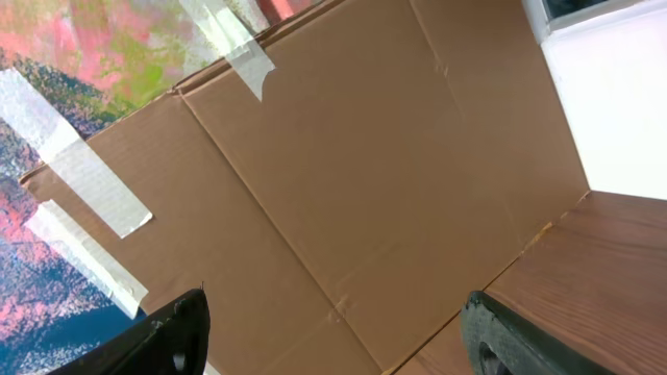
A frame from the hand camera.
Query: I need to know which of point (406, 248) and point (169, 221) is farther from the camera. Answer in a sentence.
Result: The more distant is point (406, 248).
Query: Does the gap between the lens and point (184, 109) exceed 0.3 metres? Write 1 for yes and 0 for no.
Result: 1
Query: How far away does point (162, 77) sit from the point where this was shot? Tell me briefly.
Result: About 0.436 metres.
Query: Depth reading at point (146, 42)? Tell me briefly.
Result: About 0.426 metres.
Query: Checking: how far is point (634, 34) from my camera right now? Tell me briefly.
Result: Somewhere near 0.527 metres.
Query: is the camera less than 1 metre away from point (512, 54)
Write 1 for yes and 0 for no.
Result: 1
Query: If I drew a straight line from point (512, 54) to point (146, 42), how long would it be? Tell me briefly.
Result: About 0.609 metres, straight-line.
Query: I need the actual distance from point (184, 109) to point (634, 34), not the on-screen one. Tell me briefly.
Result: ~0.687 metres
